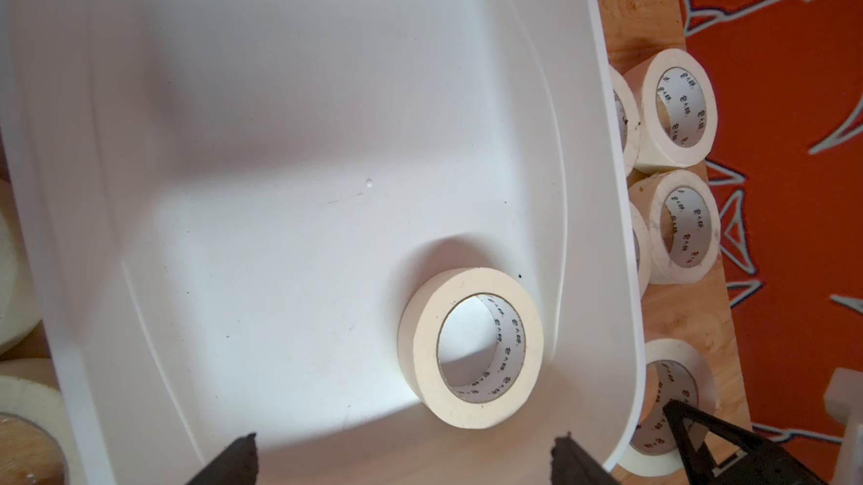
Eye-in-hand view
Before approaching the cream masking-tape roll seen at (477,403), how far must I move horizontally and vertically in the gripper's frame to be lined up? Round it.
You'd move 6 cm right and 11 cm down.
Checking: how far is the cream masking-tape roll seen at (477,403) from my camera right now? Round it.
Around 25 cm.
